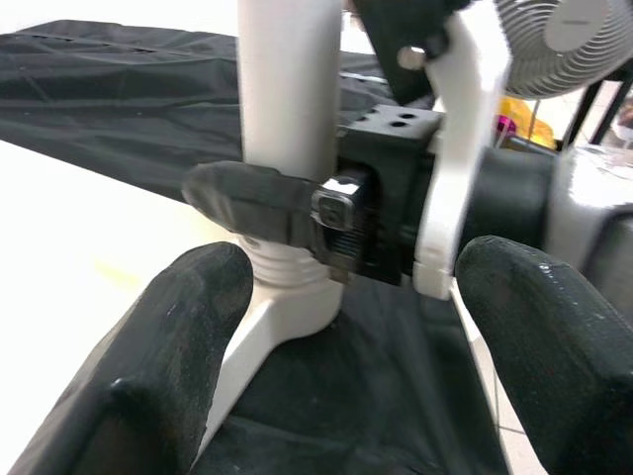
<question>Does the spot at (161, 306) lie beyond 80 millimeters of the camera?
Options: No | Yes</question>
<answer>No</answer>
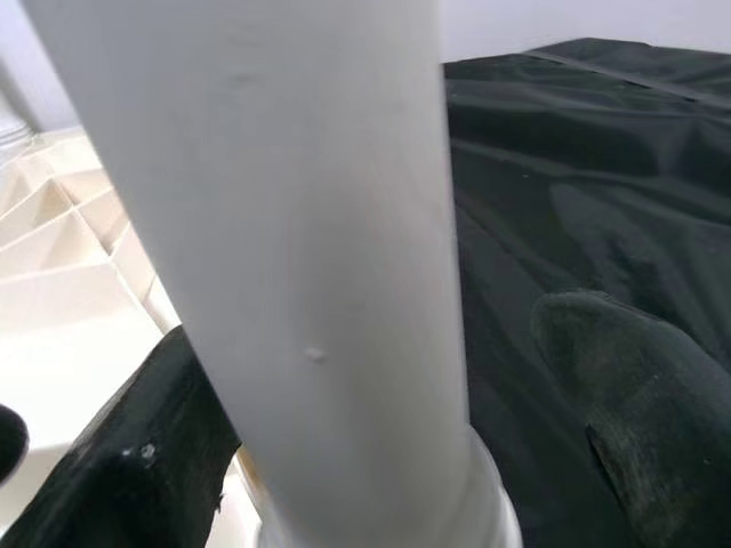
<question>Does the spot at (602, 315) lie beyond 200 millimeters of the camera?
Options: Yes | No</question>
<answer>No</answer>
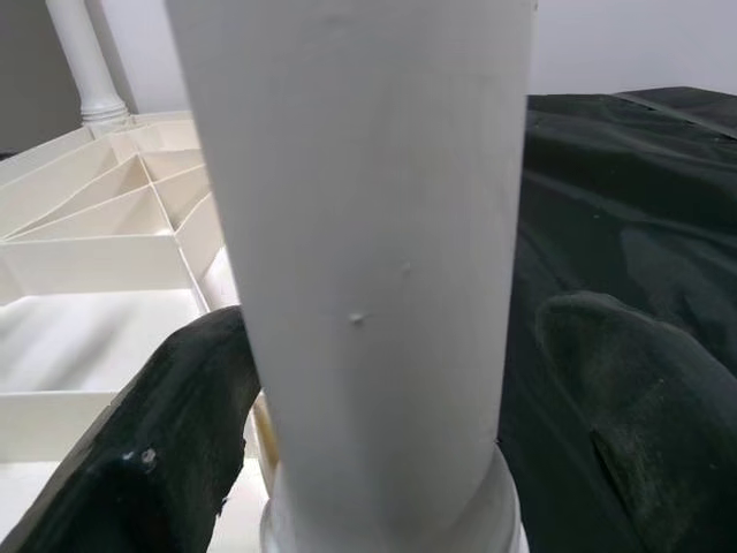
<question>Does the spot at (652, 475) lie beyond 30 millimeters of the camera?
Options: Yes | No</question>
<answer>Yes</answer>
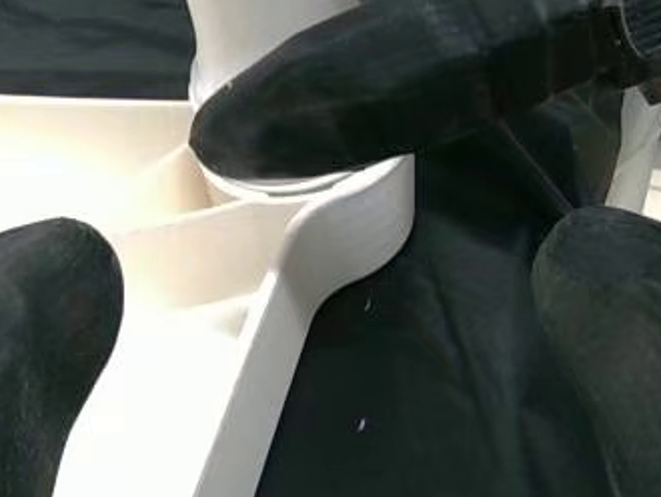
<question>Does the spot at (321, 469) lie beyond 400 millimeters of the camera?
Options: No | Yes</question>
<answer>No</answer>
